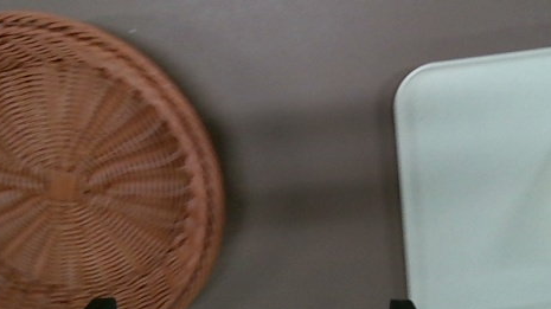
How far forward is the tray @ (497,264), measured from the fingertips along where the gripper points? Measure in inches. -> 10.3 inches
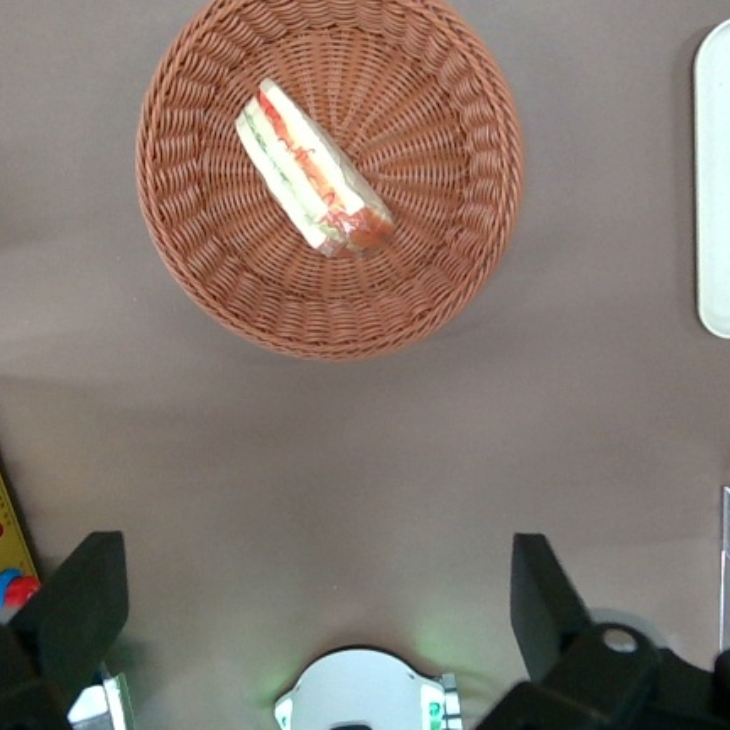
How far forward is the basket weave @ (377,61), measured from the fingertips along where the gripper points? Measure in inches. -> 15.1 inches
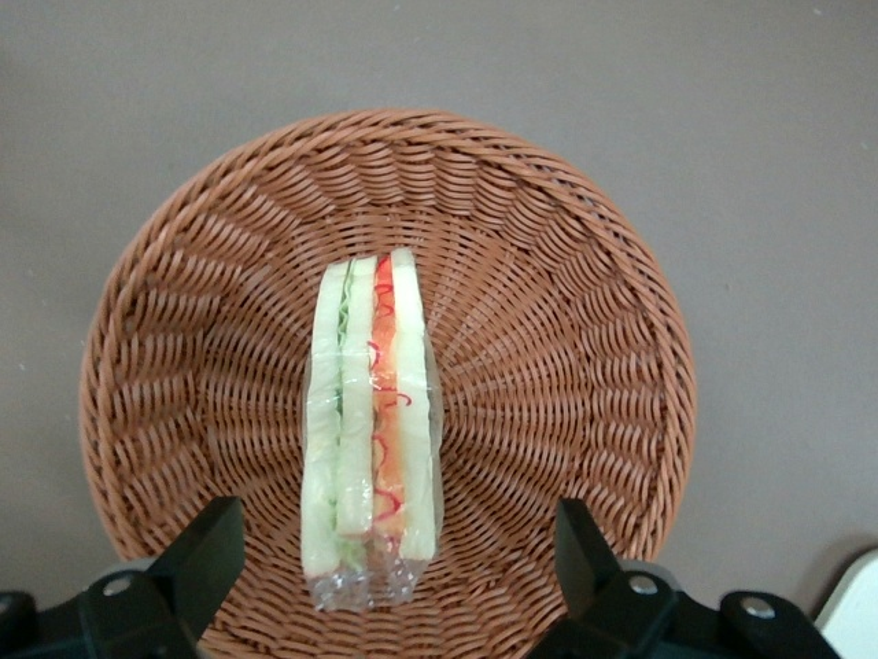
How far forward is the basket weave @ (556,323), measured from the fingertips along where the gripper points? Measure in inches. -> 5.4 inches
